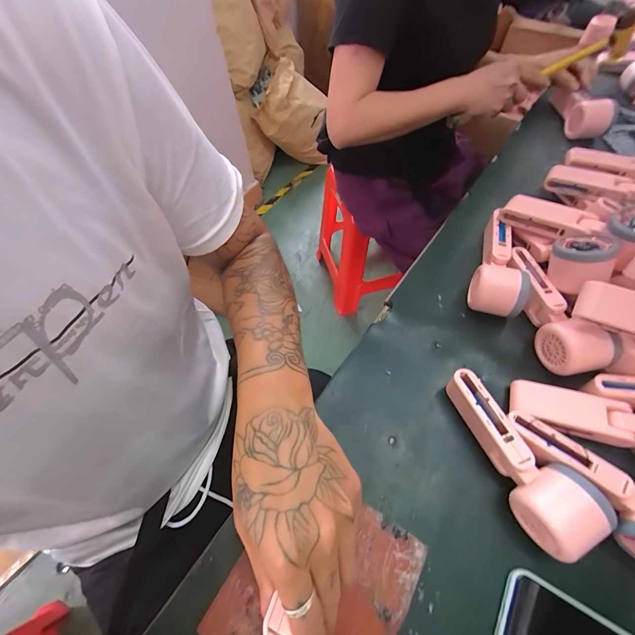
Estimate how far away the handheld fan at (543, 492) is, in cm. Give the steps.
Edge pixels: (447, 383), (604, 540)
Actual size ≈ 21.0 cm
Apparent size = √((604 - 447)² + (540 - 383)²) = 222 px
Focal length ≈ 320 px
Distance from the camera = focal length · actual size / apparent size = 320 · 21.0 / 222 = 30.3 cm
